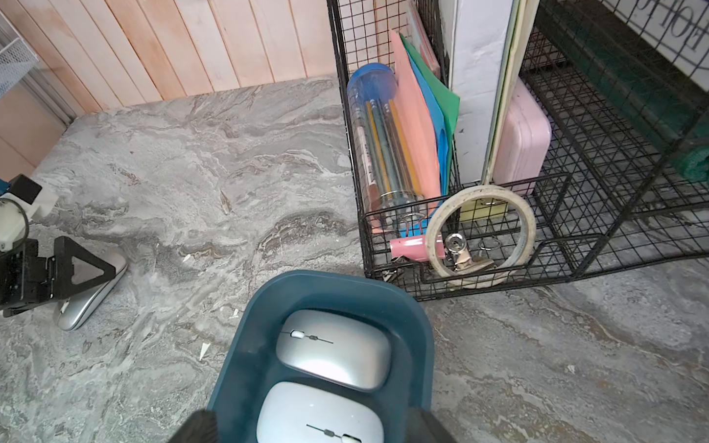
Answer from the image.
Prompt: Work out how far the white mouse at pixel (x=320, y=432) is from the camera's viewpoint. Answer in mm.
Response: It's roughly 259 millimeters from the lens.

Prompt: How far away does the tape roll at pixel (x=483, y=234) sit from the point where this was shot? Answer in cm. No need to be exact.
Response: About 37 centimeters from the camera.

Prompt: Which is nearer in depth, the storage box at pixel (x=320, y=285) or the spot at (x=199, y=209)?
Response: The storage box at pixel (x=320, y=285), by the look of it.

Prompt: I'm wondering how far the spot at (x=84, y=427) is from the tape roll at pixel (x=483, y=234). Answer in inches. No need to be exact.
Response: Looks like 18 inches.

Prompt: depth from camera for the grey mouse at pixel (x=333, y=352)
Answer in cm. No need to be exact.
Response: Its depth is about 29 centimeters.

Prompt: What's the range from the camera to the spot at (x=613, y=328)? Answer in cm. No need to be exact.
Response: Maybe 31 centimeters.

